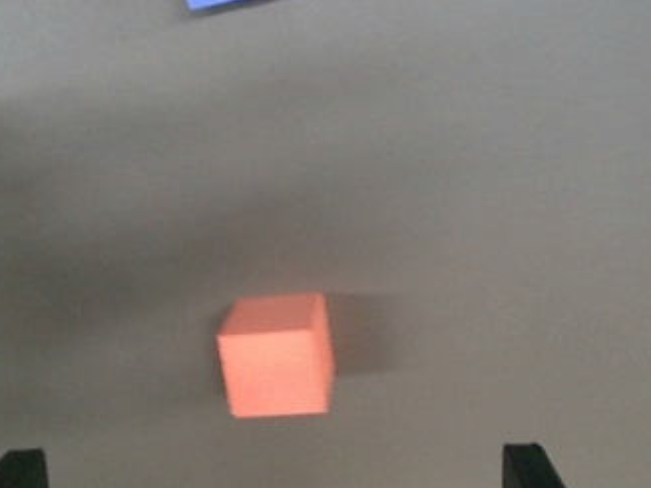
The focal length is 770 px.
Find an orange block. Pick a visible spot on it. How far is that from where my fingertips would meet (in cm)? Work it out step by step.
Where the fingertips would meet: at (276, 459), depth ~ 16.4 cm
Orange block: at (275, 339), depth ~ 50.1 cm
Ahead = object depth - fingertip depth = 50.1 - 16.4 = 33.7 cm
Right of the fingertips ~ -2.3 cm
Down from the fingertips ~ 4.5 cm
Distance = sqrt(ahead**2 + right**2 + down**2) = sqrt(33.7**2 + (-2.3)**2 + 4.5**2) = 34.1 cm
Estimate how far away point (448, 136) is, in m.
0.510
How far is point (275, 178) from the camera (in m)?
0.530
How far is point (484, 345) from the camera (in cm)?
55.3
